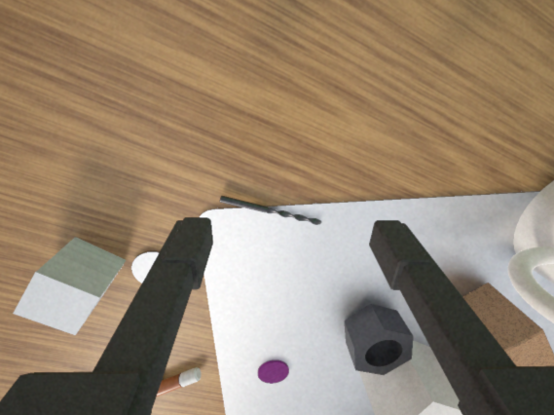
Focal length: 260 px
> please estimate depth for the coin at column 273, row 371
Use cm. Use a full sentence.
The camera is separated from the coin at column 273, row 371 by 20 centimeters.
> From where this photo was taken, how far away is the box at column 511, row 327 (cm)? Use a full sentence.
The box at column 511, row 327 appears at a camera distance of 16 centimeters.
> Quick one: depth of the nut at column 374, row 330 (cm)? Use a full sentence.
The camera is separated from the nut at column 374, row 330 by 17 centimeters.
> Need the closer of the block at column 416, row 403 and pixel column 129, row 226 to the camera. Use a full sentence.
Between the block at column 416, row 403 and pixel column 129, row 226, the one more in the foreground is pixel column 129, row 226.
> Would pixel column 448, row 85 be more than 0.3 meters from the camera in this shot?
No.
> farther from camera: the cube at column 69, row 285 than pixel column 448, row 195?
No.
